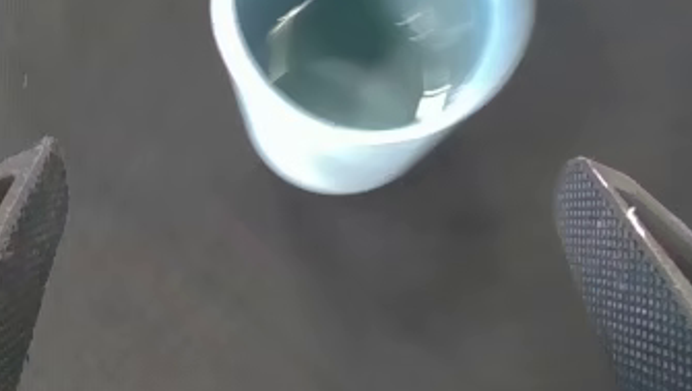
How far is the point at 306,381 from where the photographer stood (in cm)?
25.2

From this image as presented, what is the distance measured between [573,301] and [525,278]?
0.019m

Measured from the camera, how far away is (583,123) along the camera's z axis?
27.3 cm

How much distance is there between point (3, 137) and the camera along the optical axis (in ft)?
0.819

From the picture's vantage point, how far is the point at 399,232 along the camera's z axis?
262mm

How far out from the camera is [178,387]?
24.8 centimetres

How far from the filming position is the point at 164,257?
0.253m

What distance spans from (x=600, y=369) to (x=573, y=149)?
0.083m

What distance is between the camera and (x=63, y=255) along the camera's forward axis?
0.250 meters

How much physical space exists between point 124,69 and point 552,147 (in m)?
0.170

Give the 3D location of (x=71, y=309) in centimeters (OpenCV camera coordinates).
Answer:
(-10.7, 4.4, 24.8)

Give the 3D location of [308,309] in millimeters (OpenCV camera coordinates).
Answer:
(-15, 43, 255)

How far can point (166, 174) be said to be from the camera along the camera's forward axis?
257 mm

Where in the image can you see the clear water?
[362, 52]

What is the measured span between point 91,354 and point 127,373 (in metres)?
0.015
